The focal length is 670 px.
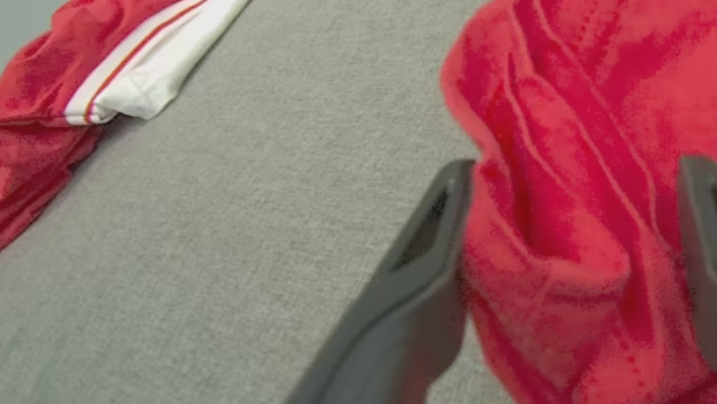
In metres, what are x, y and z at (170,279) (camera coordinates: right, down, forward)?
(-0.073, 0.030, 0.307)

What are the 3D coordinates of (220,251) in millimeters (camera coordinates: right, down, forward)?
(-52, 19, 294)

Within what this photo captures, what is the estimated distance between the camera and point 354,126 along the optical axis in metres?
0.284

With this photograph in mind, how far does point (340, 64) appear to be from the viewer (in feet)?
1.069

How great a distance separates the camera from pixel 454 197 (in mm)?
104

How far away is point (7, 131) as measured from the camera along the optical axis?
0.431 metres

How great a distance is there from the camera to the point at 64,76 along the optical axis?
0.447 metres

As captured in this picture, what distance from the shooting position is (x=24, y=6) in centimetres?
90.8

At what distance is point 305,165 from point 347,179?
31 millimetres

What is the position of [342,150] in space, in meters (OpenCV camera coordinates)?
(-0.006, -0.021, 0.278)

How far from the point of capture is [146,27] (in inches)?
19.21

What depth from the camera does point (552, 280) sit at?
0.321 feet

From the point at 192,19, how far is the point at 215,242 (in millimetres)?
241

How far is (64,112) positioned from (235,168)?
0.537 feet

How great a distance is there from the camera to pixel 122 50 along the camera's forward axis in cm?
46.9

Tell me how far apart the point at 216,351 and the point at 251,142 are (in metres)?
0.107
